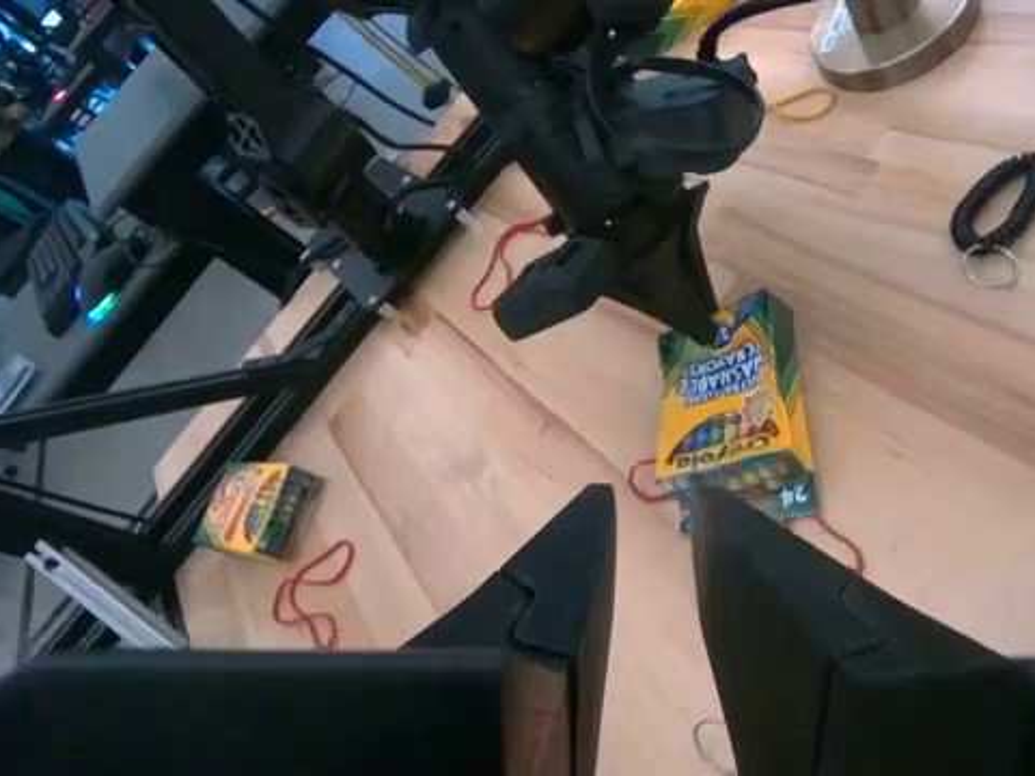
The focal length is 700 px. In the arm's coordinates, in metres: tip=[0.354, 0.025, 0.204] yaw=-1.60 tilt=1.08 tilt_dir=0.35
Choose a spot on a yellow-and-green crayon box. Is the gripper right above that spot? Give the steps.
Yellow-and-green crayon box: pixel (736, 449)
Spot straight below the gripper: (958, 714)
Offset right in the image ~ -0.059 m
Offset up in the image ~ 0.113 m
Image right, in the arm's axes = (cos(yaw), sin(yaw)) = (cos(-1.60), sin(-1.60)) = (-0.029, -1.000)
Image up, in the arm's axes = (-sin(yaw), cos(yaw)) = (1.000, -0.029)
Move = offset right * image right + offset up * image up = -0.059 * (-0.029, -1.000) + 0.113 * (1.000, -0.029) = (0.115, 0.056) m
New position = tip + move = (0.354, 0.025) + (0.115, 0.056) = (0.469, 0.081) m
Distance to move = sqrt(0.115**2 + 0.056**2) = 0.128 m
Lined up (within 0.02 m)? 0.128 >= 0.02, so no
